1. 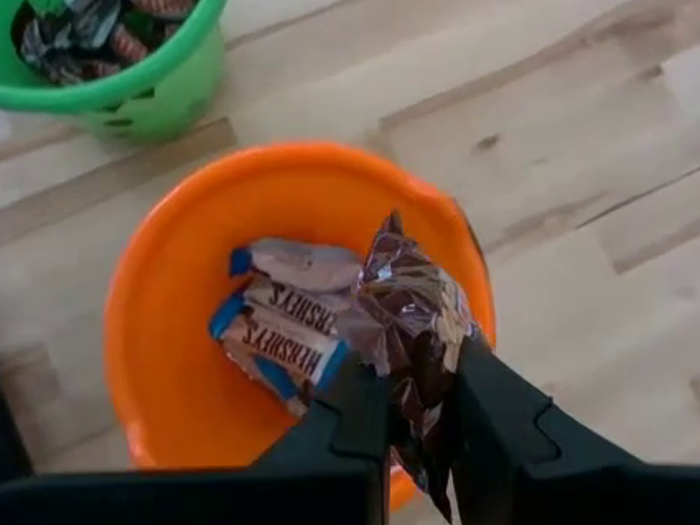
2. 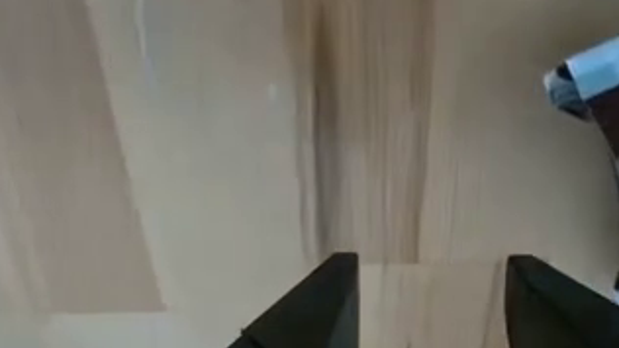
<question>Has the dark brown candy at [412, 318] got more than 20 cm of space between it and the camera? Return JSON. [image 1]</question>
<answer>{"estimate": false}</answer>
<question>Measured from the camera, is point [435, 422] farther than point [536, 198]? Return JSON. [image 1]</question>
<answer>{"estimate": false}</answer>
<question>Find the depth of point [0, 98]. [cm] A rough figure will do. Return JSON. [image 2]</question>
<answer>{"estimate_cm": 12}</answer>
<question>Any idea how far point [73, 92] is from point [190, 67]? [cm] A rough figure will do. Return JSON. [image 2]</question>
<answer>{"estimate_cm": 2}</answer>
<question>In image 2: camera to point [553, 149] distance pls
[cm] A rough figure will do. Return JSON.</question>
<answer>{"estimate_cm": 12}</answer>
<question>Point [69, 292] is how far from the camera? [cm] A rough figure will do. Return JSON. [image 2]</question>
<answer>{"estimate_cm": 15}</answer>
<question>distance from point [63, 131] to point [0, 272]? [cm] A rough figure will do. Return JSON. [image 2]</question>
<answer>{"estimate_cm": 4}</answer>
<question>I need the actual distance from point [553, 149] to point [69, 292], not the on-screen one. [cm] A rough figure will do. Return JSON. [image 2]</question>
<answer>{"estimate_cm": 11}</answer>
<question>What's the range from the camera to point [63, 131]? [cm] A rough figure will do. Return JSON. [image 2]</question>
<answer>{"estimate_cm": 13}</answer>
